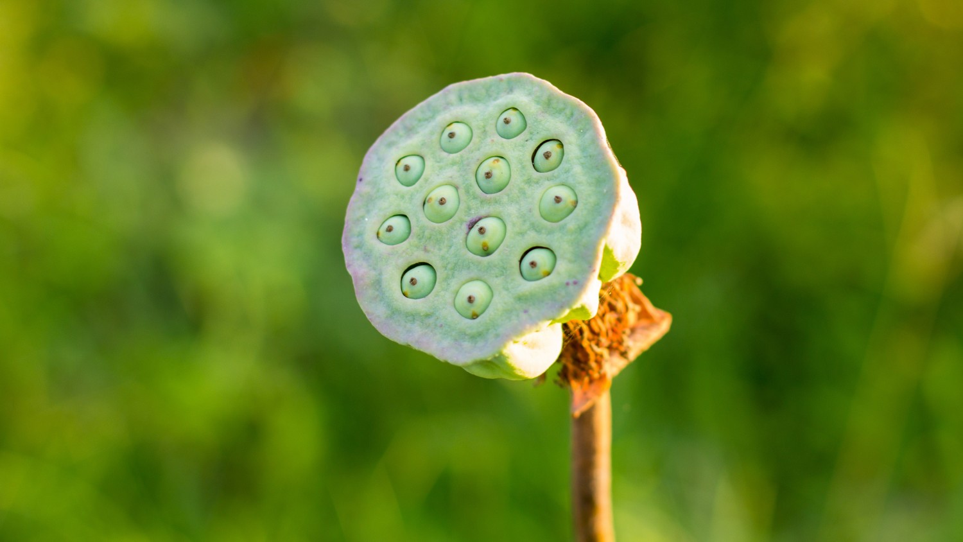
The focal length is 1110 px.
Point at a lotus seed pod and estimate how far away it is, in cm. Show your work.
Pixel: (469, 206)
Opposite edges: (417, 347), (570, 96)
Apparent span = √((570 - 417)² + (347 - 96)²) = 294 px
Real span ≈ 8.7 cm
Depth = focal length · real span / apparent span = 1110 · 8.7 / 294 = 32.8 cm
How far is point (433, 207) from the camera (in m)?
0.34
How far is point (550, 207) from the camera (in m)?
0.32
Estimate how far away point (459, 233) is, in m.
0.33
